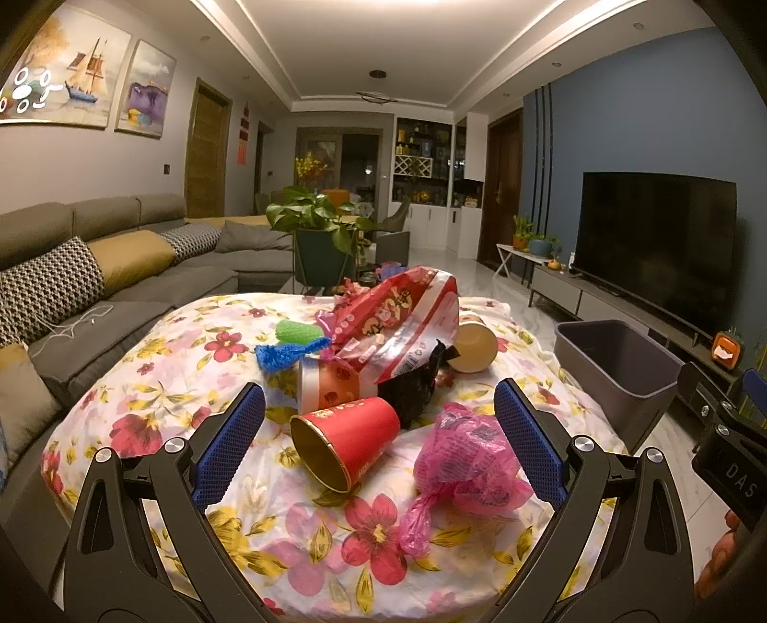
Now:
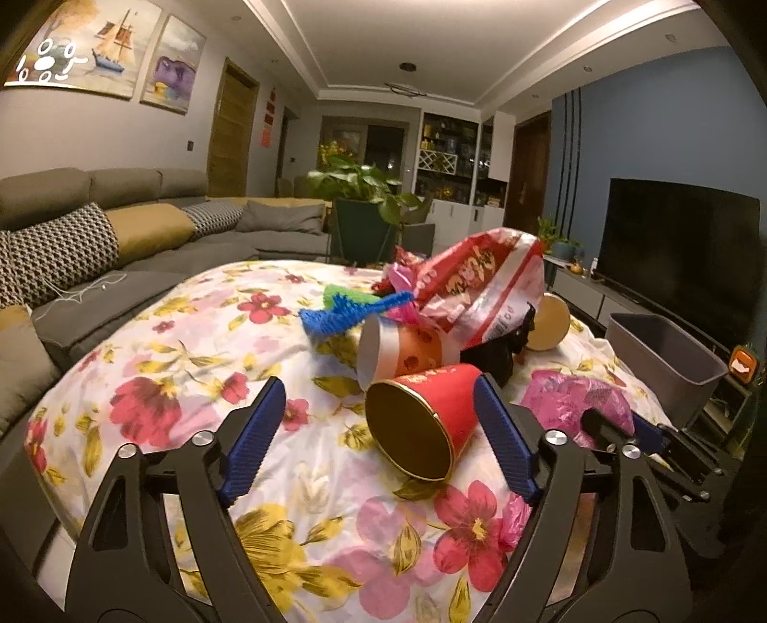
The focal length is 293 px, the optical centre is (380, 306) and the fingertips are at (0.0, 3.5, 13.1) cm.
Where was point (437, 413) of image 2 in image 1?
[332, 444]
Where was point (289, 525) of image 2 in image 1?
[237, 521]
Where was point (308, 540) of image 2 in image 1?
[251, 532]
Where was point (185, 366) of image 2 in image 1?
[164, 403]
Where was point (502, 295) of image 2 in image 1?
[416, 332]
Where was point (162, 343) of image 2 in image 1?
[145, 384]
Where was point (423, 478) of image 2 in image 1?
[336, 491]
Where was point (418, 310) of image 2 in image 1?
[334, 354]
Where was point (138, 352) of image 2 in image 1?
[127, 393]
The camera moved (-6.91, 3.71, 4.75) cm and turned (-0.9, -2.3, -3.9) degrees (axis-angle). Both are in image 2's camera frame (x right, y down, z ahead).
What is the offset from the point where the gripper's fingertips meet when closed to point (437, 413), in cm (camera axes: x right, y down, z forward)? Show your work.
Same point in image 1: (332, 444)
Lens distortion: too large to triangulate
Depth by eye ≈ 16.1 cm
Right of the camera ≈ 3.3 cm
Down from the camera ≈ 6.3 cm
From the fingertips = (right, down, depth) - fingertips = (3.3, 6.3, 16.1) - (0.0, 3.5, 13.1) = (3.3, 2.8, 3.0) cm
Between the fingers? no
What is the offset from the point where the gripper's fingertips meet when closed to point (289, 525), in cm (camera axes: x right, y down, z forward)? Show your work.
Same point in image 1: (237, 521)
Lens distortion: too large to triangulate
Depth by eye ≈ 13.4 cm
Right of the camera ≈ -5.5 cm
Down from the camera ≈ 13.3 cm
From the fingertips = (right, down, depth) - fingertips = (-5.5, 13.3, 13.4) - (0.0, 3.5, 13.1) = (-5.5, 9.8, 0.3) cm
Between the fingers? no
